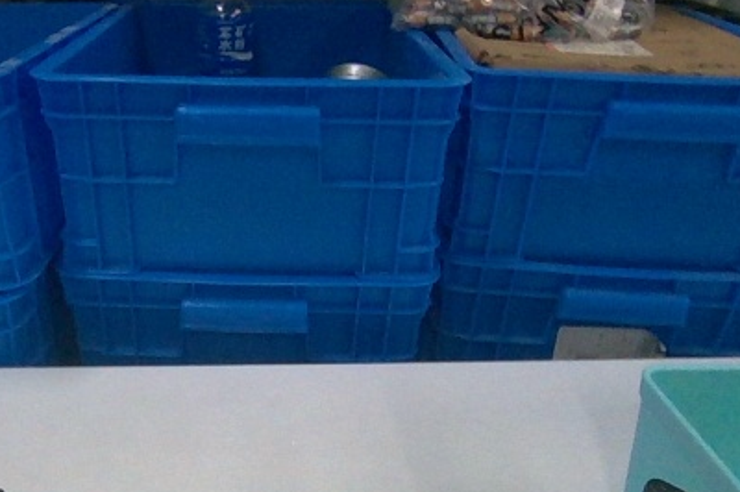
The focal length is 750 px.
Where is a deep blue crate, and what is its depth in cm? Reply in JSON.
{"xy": [287, 169], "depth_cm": 56.2}
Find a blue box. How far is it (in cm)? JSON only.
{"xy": [147, 317], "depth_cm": 63.2}
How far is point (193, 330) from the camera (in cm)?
63.4
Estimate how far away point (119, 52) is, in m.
0.774
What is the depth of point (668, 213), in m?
0.612
